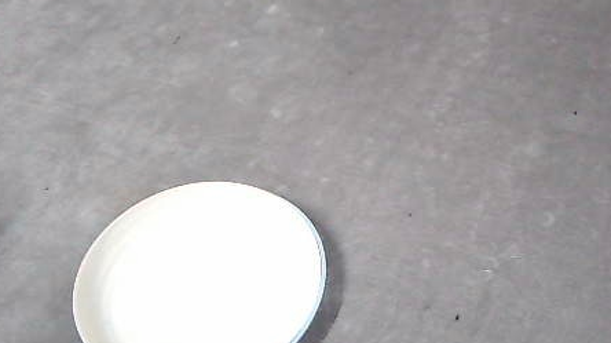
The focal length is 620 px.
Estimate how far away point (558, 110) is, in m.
0.568
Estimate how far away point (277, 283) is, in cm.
50.5
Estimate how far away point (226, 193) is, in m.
0.553
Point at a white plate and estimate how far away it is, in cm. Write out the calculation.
Pixel: (200, 285)
Edge pixels: (74, 287), (324, 287)
Apparent span = 324 − 74 = 250 px
True span ≈ 21.3 cm
Distance from the camera = focal length × true span / apparent span = 620 × 21.3 / 250 = 52.8 cm
